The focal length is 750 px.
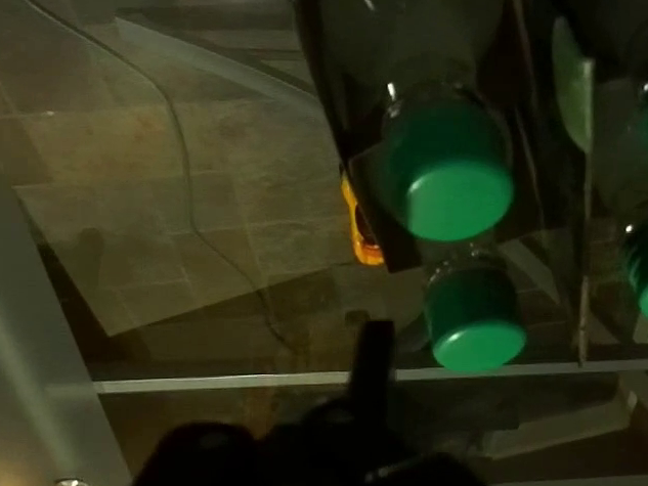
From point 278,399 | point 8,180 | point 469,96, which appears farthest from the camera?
point 278,399

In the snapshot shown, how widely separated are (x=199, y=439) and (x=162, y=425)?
51.2cm

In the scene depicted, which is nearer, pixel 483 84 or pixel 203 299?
pixel 483 84

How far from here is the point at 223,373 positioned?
0.551m

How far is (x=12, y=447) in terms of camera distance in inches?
23.62

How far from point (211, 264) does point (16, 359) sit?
0.527 feet

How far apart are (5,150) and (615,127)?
0.311m

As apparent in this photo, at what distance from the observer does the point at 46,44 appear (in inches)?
13.49

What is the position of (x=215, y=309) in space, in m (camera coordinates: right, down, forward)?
(-0.068, 0.043, 0.493)

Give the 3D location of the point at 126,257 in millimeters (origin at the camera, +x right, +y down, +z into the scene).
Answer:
(-111, 9, 449)

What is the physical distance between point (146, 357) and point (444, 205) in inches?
16.17

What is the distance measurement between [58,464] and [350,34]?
558mm

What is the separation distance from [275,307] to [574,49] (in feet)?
1.156

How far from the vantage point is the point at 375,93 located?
0.176 m

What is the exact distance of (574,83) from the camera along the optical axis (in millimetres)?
165

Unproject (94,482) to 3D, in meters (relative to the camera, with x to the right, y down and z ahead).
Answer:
(-0.192, 0.204, 0.663)

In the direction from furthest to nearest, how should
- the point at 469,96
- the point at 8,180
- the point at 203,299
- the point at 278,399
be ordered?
1. the point at 278,399
2. the point at 203,299
3. the point at 8,180
4. the point at 469,96

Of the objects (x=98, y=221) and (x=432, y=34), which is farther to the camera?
(x=98, y=221)

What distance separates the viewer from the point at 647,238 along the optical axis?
7.01 inches

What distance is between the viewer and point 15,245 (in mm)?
437

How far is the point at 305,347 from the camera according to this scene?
20.88 inches

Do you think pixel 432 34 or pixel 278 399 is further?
pixel 278 399

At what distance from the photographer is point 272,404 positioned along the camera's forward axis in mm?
583
